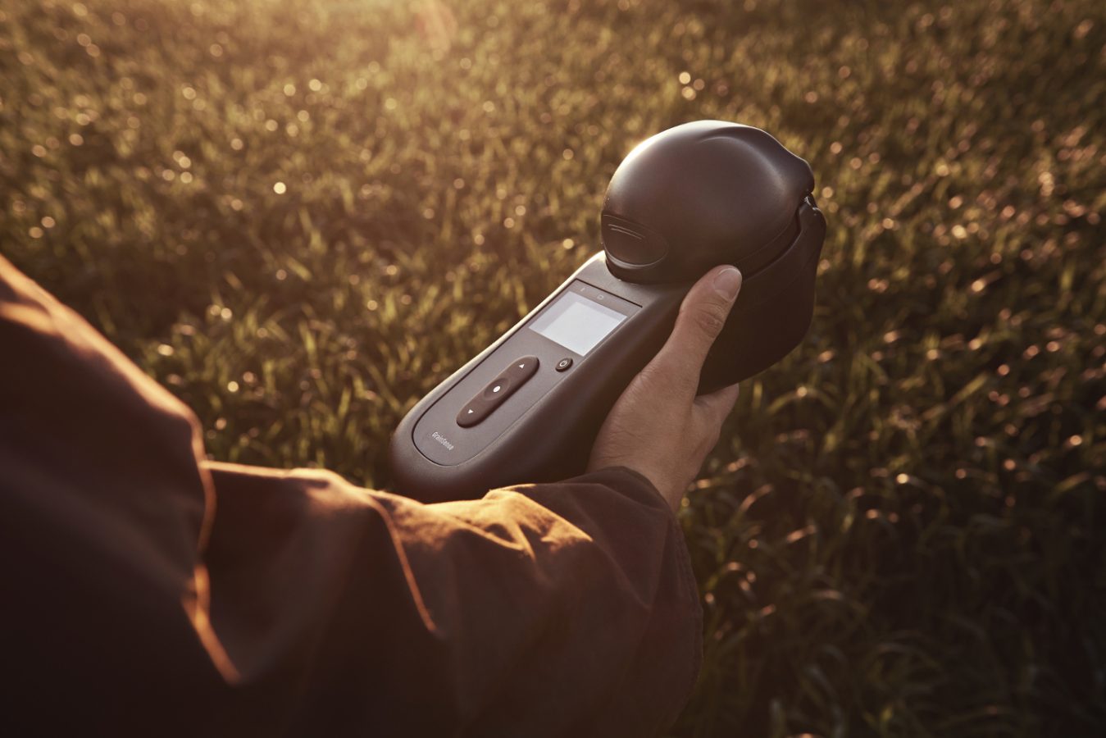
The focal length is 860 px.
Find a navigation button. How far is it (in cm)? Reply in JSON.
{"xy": [498, 390], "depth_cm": 42.5}
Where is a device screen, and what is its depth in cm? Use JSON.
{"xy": [576, 322], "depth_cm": 44.7}
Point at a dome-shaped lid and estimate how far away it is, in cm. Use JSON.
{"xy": [703, 202], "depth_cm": 42.7}
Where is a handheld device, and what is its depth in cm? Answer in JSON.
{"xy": [628, 313], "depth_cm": 43.9}
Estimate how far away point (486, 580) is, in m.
0.294
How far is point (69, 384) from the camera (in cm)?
23.3
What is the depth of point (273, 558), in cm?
26.5
